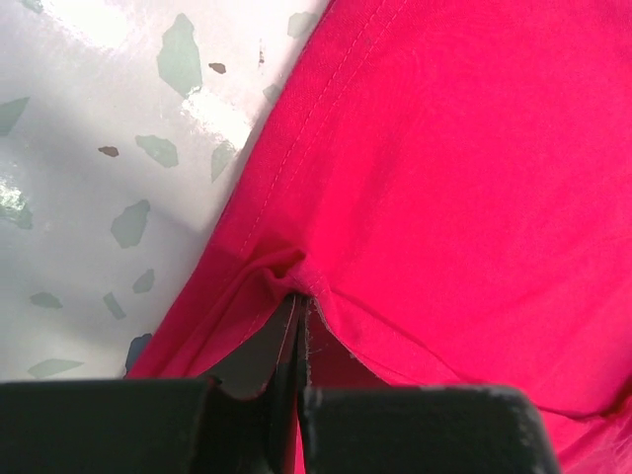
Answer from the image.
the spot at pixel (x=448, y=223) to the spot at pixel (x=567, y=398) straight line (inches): 8
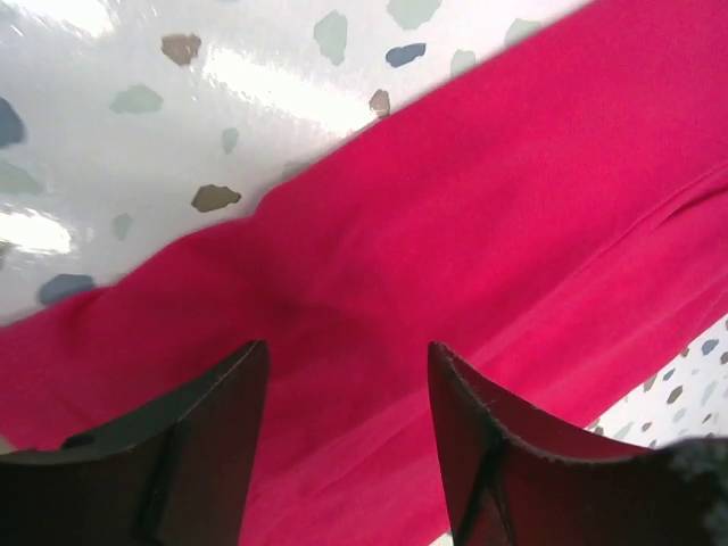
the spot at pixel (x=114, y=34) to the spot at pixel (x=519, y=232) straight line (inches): 6
